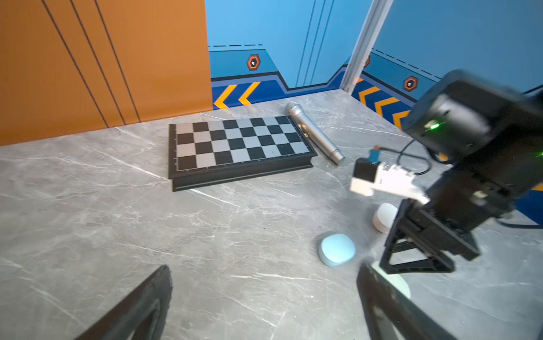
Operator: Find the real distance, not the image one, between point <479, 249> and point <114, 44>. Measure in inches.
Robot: approximately 25.8 inches
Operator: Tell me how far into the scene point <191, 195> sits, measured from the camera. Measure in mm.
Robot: approximately 372 millimetres
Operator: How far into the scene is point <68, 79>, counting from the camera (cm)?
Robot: approximately 39.8 centimetres
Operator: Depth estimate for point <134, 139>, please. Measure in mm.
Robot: approximately 451 millimetres
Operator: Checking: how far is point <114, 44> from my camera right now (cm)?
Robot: approximately 39.8 centimetres
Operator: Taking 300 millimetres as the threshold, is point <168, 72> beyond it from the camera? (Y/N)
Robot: Y
